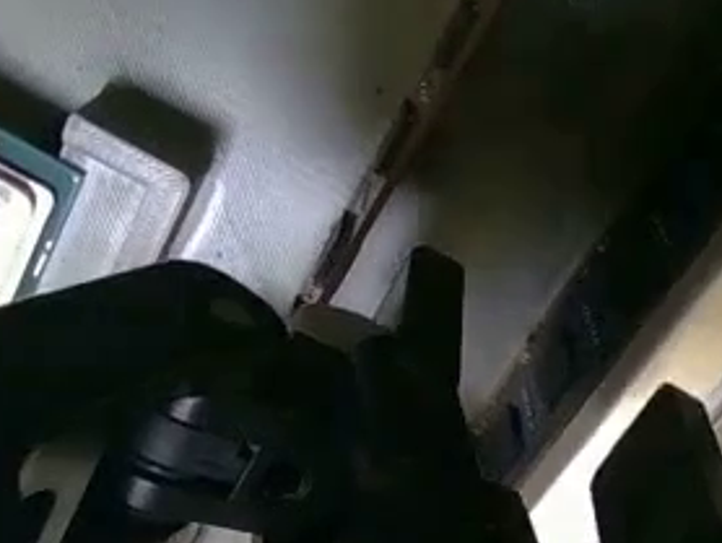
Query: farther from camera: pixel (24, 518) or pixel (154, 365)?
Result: pixel (154, 365)
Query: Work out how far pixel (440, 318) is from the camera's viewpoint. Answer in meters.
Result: The depth is 0.128 m.
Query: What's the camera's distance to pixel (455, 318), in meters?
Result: I'd estimate 0.129 m.
